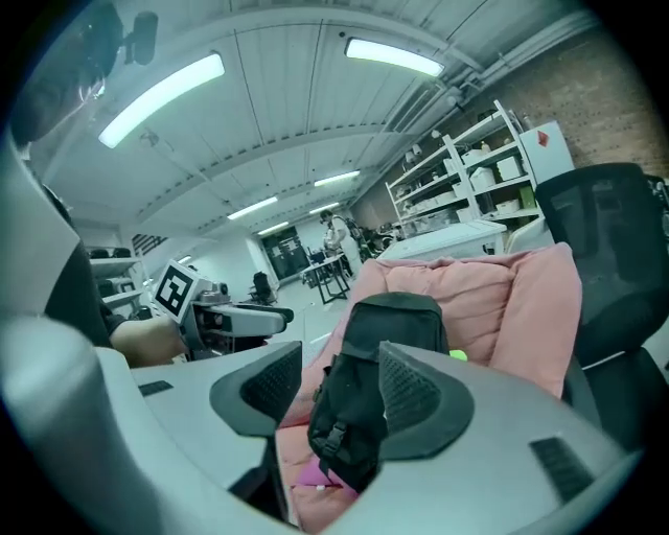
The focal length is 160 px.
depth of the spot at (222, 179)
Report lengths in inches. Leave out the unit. 94.0
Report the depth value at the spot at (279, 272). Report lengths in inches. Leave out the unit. 201.4
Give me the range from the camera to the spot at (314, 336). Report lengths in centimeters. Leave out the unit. 200.4
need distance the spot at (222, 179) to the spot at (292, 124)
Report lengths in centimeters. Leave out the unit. 165.4
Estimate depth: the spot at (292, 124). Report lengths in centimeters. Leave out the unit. 191.3
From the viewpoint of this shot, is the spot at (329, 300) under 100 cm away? Nope
